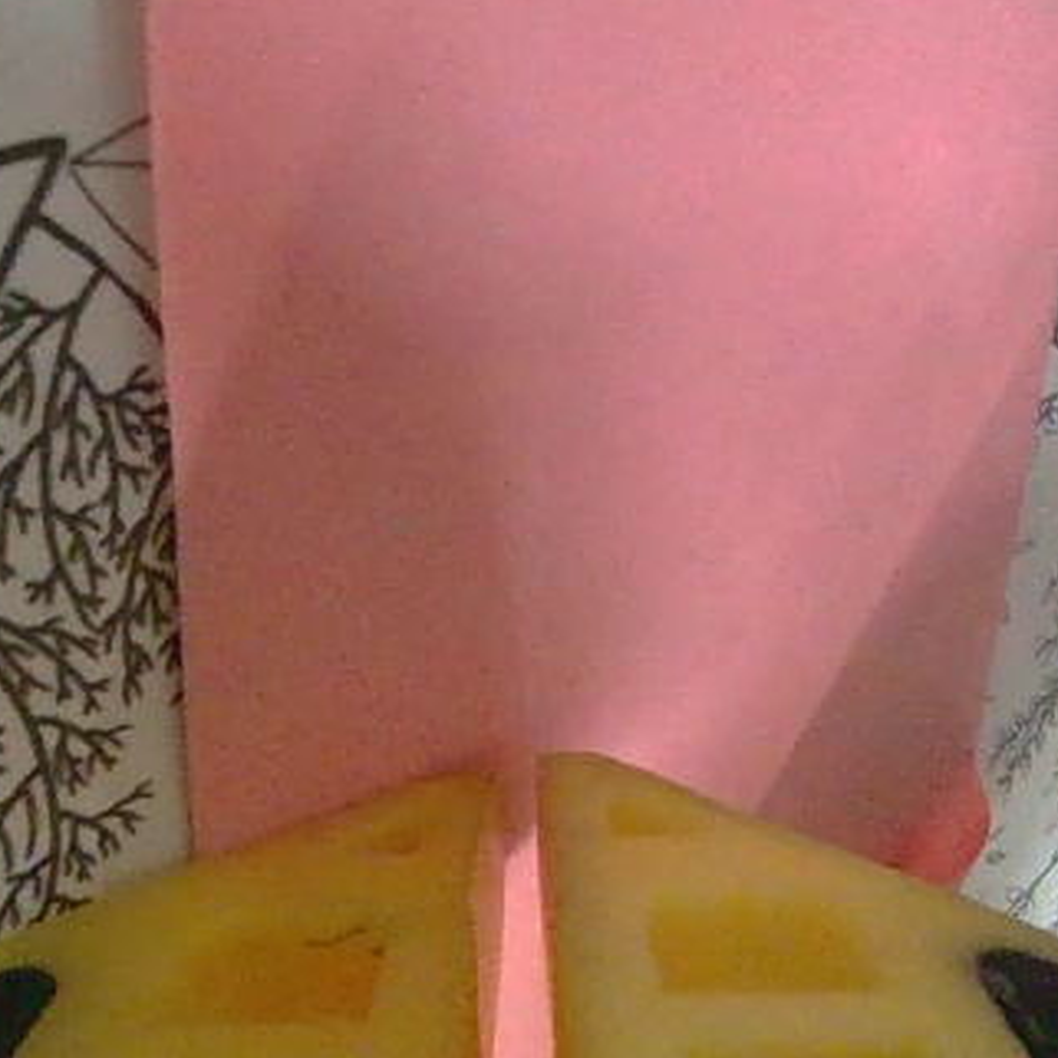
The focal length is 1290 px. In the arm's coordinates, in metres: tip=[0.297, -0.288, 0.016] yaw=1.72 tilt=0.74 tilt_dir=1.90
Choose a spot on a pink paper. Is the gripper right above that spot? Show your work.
Pink paper: pixel (614, 209)
Where the gripper would land: (502, 812)
Gap right in the picture ≈ 0.008 m
Gap up in the picture ≈ 0.044 m
Picture right, in the arm's axes = (cos(yaw), sin(yaw)) = (cos(1.72), sin(1.72)) = (-0.149, 0.989)
Picture up, in the arm's axes = (-sin(yaw), cos(yaw)) = (-0.989, -0.149)
Move = gap right · picture right + gap up · picture up = 0.008 · (-0.149, 0.989) + 0.044 · (-0.989, -0.149) = (-0.045, 0.001) m
Target = tip + move = (0.297, -0.288) + (-0.045, 0.001) = (0.252, -0.287) m
Length of the move = √((-0.045)² + 0.001²) = 0.045 m
Lined up (within 0.02 m)? 0.045 ≥ 0.02, so no
